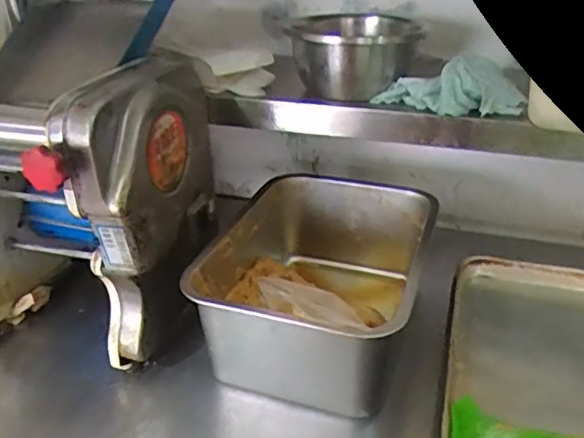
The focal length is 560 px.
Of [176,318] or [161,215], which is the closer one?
[161,215]

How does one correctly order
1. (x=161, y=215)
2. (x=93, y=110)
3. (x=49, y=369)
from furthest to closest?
(x=49, y=369), (x=161, y=215), (x=93, y=110)

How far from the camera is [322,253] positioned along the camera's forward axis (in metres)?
0.963

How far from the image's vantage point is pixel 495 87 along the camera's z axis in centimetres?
69.8

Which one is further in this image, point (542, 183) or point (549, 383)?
point (542, 183)

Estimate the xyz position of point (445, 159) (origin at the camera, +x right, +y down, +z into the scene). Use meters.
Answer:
(0.282, -0.109, 1.033)

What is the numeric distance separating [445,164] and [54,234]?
0.681m

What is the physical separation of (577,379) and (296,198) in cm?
49.3

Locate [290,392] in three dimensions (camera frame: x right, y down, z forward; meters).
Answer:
(-0.002, 0.207, 0.666)

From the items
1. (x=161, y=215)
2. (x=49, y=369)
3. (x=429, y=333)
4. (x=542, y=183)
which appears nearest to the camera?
(x=161, y=215)

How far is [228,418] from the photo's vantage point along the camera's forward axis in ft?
2.182

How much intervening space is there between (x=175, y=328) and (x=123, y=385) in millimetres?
121

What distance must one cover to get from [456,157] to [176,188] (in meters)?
0.563

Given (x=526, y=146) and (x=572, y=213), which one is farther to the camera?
(x=572, y=213)

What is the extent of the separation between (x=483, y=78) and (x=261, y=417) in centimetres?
49.5

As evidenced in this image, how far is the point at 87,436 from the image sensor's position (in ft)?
2.161

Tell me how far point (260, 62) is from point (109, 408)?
1.785 feet

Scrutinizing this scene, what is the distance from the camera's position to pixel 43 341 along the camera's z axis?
791mm

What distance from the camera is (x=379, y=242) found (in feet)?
3.011

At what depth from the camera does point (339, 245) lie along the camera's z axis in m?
0.949

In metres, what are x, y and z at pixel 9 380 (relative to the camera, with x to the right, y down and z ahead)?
(-0.366, 0.210, 0.728)

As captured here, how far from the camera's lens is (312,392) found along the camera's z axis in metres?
0.649

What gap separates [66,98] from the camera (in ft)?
1.905
